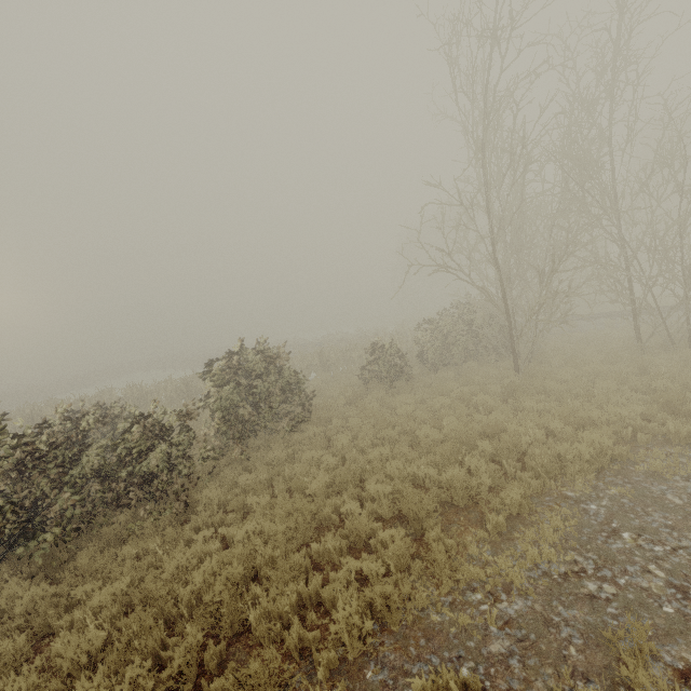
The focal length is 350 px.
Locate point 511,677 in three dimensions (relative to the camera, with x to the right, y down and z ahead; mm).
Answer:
(1761, 3528, 3672)

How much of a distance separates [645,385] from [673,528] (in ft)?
21.0

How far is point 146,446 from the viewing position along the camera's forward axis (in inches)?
309

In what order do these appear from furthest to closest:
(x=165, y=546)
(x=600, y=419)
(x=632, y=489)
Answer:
(x=600, y=419) → (x=165, y=546) → (x=632, y=489)

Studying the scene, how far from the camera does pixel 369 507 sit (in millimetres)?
6770

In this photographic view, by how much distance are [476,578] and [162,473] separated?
6.78 meters

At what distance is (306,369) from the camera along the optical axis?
21.8m

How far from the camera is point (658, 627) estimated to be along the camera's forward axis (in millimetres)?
3887

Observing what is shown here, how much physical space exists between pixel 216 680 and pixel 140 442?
5.30m

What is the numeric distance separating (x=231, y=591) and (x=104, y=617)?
2.07 metres

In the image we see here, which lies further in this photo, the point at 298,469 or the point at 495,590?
the point at 298,469

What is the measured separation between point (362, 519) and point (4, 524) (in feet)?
19.5

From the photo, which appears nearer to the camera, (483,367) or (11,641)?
(11,641)

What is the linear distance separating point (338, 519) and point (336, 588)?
192cm

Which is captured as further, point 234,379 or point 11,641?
point 234,379

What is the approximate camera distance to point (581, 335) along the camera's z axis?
16672 mm

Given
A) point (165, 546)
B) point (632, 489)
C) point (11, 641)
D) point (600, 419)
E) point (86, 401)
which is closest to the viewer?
point (11, 641)

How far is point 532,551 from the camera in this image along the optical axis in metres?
5.11

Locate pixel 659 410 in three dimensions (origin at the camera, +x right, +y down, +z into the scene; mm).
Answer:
(7653, 1594, 8430)

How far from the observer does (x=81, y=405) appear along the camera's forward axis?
36.1 feet

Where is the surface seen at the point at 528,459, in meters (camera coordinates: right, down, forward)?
(3.79, 2.36, 7.15)
